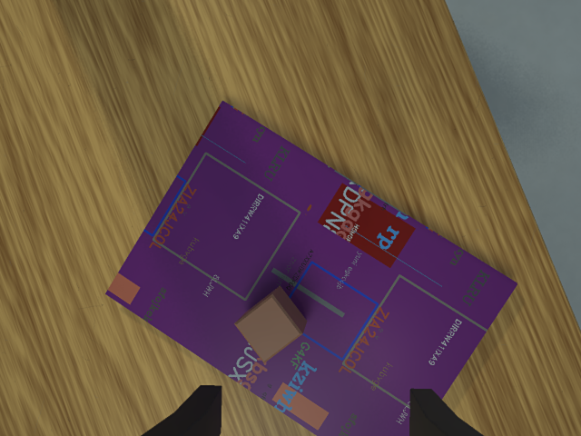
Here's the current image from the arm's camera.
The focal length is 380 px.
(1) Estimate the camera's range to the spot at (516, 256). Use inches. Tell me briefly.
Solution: The estimated depth of the spot at (516, 256) from the camera is 10.1in.
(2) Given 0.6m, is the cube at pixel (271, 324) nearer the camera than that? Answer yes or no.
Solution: yes
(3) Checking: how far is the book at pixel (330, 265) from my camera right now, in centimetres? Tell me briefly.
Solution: The estimated depth of the book at pixel (330, 265) from the camera is 26.4cm.
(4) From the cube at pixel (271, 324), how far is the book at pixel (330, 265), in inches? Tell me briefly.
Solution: The straight-line distance between the cube at pixel (271, 324) and the book at pixel (330, 265) is 2.3in.
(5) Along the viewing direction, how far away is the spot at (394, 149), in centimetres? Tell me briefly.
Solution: The estimated depth of the spot at (394, 149) from the camera is 26.7cm.
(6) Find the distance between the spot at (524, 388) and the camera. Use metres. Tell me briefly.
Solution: The range from the camera to the spot at (524, 388) is 0.255m.
